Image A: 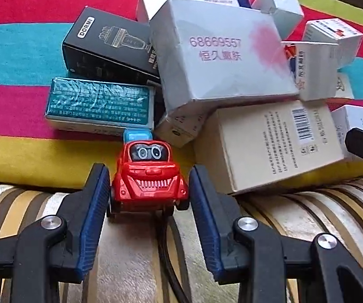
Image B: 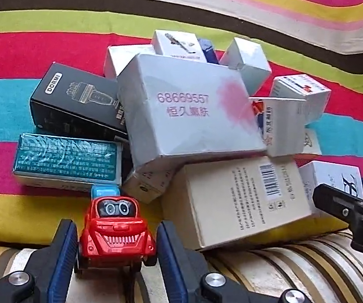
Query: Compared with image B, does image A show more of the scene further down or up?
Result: down
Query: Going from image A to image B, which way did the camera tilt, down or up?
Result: up
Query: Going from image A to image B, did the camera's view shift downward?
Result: no
